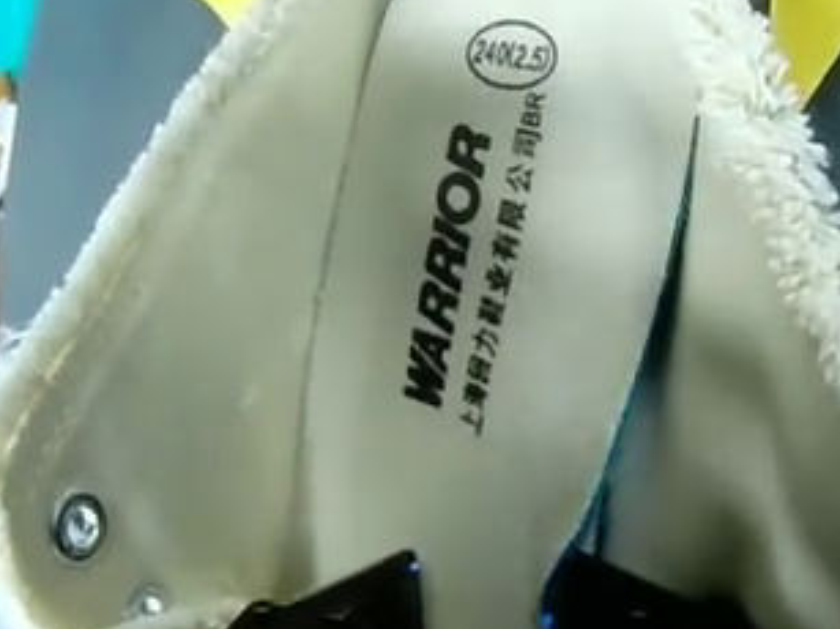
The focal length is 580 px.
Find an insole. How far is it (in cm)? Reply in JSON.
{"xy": [521, 140], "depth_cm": 8.7}
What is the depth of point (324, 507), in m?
0.101
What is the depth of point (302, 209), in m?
0.093
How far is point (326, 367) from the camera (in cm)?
10.0
